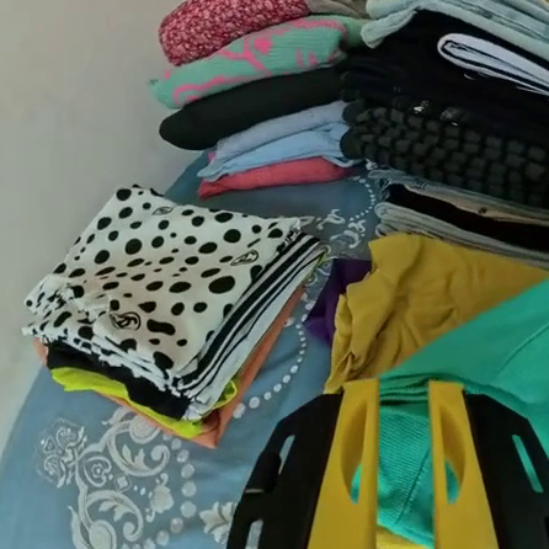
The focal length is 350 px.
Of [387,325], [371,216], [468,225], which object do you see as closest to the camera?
[387,325]

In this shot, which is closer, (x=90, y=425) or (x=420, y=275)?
(x=420, y=275)

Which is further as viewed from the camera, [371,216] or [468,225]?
[371,216]

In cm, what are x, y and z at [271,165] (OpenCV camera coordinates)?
(-1.7, -24.6, 81.2)

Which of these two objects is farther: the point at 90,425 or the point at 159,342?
the point at 90,425

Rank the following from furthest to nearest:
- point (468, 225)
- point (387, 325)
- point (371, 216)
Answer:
point (371, 216) > point (468, 225) > point (387, 325)

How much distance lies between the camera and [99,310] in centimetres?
44.8

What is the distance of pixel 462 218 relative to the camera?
0.532 meters

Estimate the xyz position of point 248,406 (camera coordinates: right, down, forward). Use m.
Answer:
(-0.044, 0.183, 0.484)

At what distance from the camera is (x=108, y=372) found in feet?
1.472

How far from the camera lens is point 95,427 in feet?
1.837

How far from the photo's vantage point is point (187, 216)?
626 mm

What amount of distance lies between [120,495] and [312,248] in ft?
1.611

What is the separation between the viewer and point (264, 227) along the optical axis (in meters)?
0.594

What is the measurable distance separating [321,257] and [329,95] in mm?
345

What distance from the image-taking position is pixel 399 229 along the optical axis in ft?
1.991

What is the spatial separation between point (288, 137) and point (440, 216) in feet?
1.250

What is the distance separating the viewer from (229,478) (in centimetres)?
42.0

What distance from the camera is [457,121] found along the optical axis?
45.2 centimetres

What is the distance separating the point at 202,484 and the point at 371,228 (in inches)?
20.71

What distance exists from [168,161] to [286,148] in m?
0.405

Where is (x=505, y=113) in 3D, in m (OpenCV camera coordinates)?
(0.283, -0.249, 0.402)

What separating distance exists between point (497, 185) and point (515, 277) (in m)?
0.149
